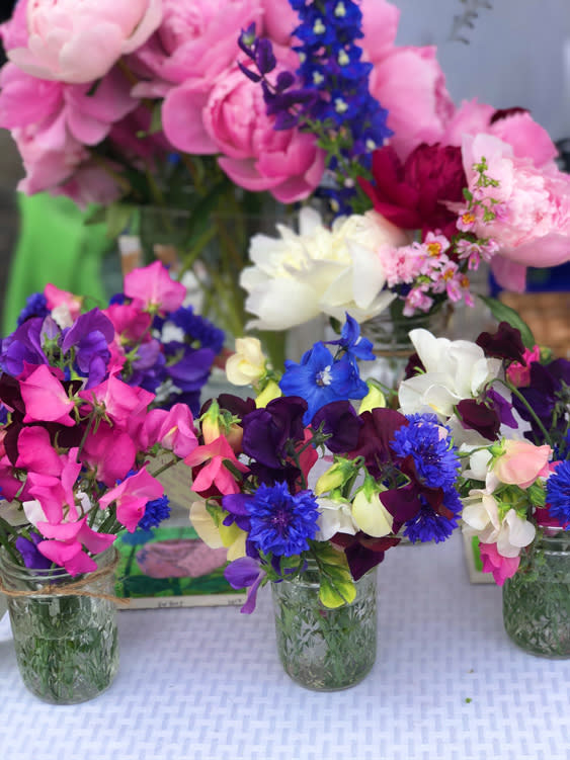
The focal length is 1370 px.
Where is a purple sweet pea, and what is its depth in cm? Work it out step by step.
Location: (245, 579)
Edges: (240, 557), (252, 611)
Size in the image = sqrt((252 - 240)**2 + (611 - 557)**2) = 55 px
Real size ~ 3.5 cm
Depth = focal length * real size / size in the image = 1370 * 3.5 / 55 = 87.2 cm
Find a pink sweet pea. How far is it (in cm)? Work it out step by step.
Location: (73, 544)
Edges: (39, 541), (107, 547)
Size in the image = sqrt((107 - 39)**2 + (547 - 541)**2) = 68 px
Real size ~ 4.1 cm
Depth = focal length * real size / size in the image = 1370 * 4.1 / 68 = 82.6 cm
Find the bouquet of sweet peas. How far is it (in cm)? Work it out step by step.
Location: (317, 471)
Edges: (187, 462), (457, 479)
Size in the image = sqrt((457 - 187)**2 + (479 - 462)**2) = 271 px
Real size ~ 16.3 cm
Depth = focal length * real size / size in the image = 1370 * 16.3 / 271 = 82.4 cm
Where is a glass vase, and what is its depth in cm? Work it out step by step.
Location: (325, 632)
Edges: (297, 578), (352, 685)
Size in the image = sqrt((352 - 297)**2 + (685 - 578)**2) = 120 px
Real size ~ 7.9 cm
Depth = focal length * real size / size in the image = 1370 * 7.9 / 120 = 90.2 cm
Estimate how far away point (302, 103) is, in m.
1.09
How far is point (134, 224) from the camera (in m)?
1.31
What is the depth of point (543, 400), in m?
0.93
